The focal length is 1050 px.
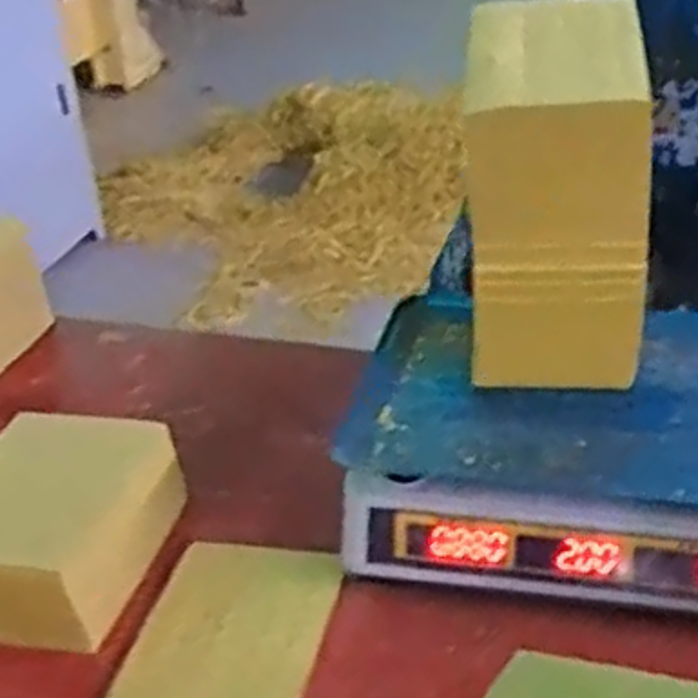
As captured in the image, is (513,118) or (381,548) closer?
(513,118)

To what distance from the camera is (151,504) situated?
2.561 feet

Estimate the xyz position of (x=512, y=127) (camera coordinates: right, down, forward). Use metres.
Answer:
(0.098, -0.132, 0.620)

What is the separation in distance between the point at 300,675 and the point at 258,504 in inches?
7.28

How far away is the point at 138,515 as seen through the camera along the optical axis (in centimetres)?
76.1

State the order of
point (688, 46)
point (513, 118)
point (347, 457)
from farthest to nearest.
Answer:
point (688, 46)
point (347, 457)
point (513, 118)

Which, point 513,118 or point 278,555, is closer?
point 513,118

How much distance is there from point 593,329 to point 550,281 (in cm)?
5.0

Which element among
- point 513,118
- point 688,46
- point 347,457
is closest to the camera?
point 513,118

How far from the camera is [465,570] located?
0.689 metres

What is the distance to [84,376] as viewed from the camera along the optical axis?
0.980 meters

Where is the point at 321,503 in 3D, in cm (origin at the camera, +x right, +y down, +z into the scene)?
(-2.1, 12.4, 84.6)

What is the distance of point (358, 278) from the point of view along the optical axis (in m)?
2.860

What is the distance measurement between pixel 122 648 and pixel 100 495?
0.338 ft

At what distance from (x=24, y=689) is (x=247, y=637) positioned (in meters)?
0.139

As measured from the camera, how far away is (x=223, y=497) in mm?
842

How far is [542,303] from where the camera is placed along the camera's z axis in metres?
0.702

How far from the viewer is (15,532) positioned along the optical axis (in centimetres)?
68.9

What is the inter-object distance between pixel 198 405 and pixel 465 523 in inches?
12.47

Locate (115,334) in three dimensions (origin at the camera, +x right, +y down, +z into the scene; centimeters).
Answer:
(-22.5, -1.4, 104.7)

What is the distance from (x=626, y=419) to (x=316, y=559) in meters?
0.241

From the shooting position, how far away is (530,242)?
0.672m
